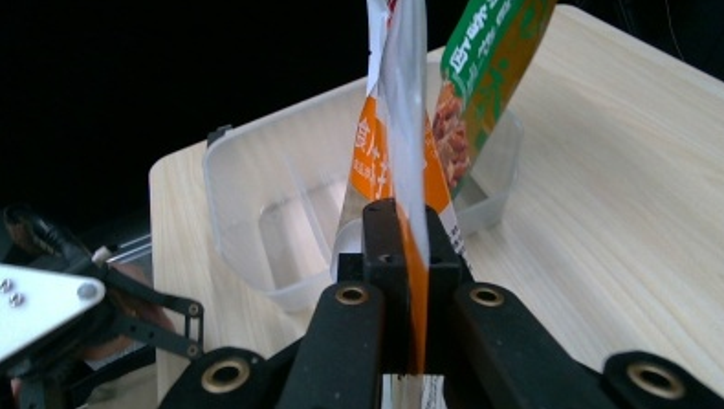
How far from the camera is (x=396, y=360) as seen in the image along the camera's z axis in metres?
0.080

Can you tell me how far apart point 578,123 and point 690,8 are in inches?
42.34

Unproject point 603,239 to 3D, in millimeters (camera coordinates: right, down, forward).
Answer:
(196, 28, 325)

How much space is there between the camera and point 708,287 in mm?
288

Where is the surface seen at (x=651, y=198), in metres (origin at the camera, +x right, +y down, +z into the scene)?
(0.246, -0.005, 0.340)

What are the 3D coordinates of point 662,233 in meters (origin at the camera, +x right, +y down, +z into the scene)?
(0.239, 0.023, 0.319)

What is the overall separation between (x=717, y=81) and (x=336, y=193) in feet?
1.344

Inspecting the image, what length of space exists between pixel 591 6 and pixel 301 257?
54.77 inches

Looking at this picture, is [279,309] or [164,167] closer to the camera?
[279,309]

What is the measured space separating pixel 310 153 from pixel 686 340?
32.3 cm

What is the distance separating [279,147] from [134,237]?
113.7 centimetres

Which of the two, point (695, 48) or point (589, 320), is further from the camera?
point (695, 48)

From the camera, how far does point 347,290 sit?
0.240 feet

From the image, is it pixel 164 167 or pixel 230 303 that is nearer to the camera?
pixel 230 303

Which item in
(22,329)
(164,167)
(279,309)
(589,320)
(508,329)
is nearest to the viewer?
(508,329)

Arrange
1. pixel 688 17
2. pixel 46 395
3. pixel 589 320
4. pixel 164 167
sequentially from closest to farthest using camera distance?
1. pixel 46 395
2. pixel 589 320
3. pixel 164 167
4. pixel 688 17

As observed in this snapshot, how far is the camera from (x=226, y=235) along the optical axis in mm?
293

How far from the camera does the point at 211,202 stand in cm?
30.1

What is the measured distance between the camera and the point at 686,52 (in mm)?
1159

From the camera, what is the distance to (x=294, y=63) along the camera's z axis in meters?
0.995

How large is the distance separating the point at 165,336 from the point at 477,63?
27.4cm

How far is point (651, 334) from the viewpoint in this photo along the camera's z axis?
10.82 inches

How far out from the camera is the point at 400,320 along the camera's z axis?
7.9cm
